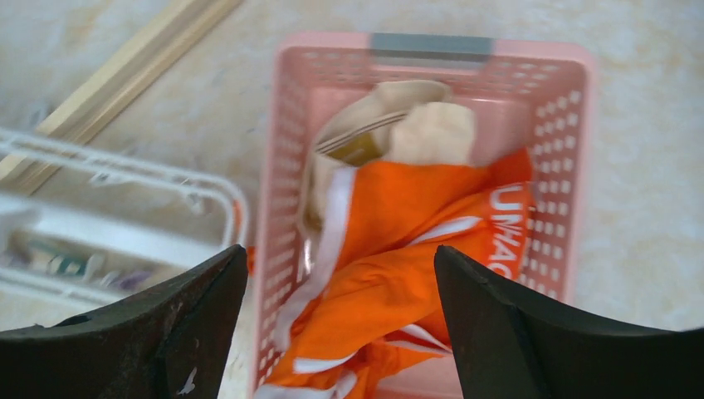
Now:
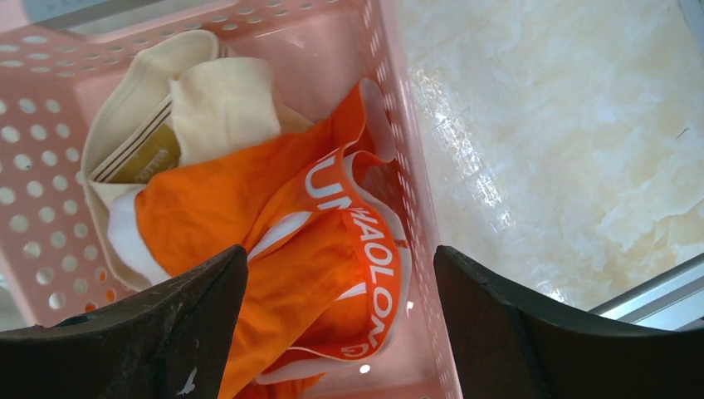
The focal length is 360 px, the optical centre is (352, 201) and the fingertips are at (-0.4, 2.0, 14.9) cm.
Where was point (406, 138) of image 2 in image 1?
[572, 190]
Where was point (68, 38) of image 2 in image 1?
[364, 61]
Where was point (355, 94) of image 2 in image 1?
[523, 154]
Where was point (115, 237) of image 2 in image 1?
[331, 195]
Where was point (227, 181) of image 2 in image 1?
[426, 181]
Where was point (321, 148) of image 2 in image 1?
[486, 182]
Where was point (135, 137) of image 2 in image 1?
[349, 134]
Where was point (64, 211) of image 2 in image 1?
[293, 165]
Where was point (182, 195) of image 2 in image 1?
[388, 181]
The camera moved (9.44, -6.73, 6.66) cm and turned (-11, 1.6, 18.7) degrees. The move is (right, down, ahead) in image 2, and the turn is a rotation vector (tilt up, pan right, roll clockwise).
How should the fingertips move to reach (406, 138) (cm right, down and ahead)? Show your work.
In image 1: (572, 190)
Lens distortion: small
Without the rotation = (572, 190) rotated by (11, -1.6, -18.7) degrees = (541, 50)
Disparity in x = 541 - 406 = 135 px
Pixels from centre = 541 - 352 = 189 px
Depth = (focal length * move right - pixels from centre * move ahead) / disparity = (360 * 9.44 - 189 * 6.66) / 135 = (3398.4 - 1258.74) / 135 = 2139.66 / 135 = 15.8 cm
Right of the camera = (x - centre x) * depth / focal length = (406 - 352) * 15.8 / 360 = 2.4 cm
Down from the camera = (y - centre y) * depth / focal length = (138 - 201) * 15.8 / 360 = -2.8 cm
Offset = (right, down, depth) - fingertips = (2.4, -2.8, 15.8) - (-0.4, 2.0, 14.9) = (2.8, -4.8, 0.9) cm
Between the fingers? no
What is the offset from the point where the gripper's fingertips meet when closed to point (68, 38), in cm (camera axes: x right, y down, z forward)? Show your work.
In image 1: (364, 61)
Lens distortion: small
Without the rotation = (364, 61) rotated by (11, -1.6, -18.7) degrees = (293, -19)
Disparity in x = 293 - 68 = 225 px
Pixels from centre = 293 - 352 = -59 px
Depth = (focal length * move right - pixels from centre * move ahead) / disparity = (360 * 9.44 - (-59) * 6.66) / 225 = (3398.4 - (-392.94)) / 225 = 3791.34 / 225 = 16.9 cm
Right of the camera ≈ -13.6 cm
Down from the camera ≈ -7.7 cm
Offset = (right, down, depth) - fingertips = (-13.6, -7.7, 16.9) - (-0.4, 2.0, 14.9) = (-13.2, -9.7, 2.0) cm
Between the fingers? no
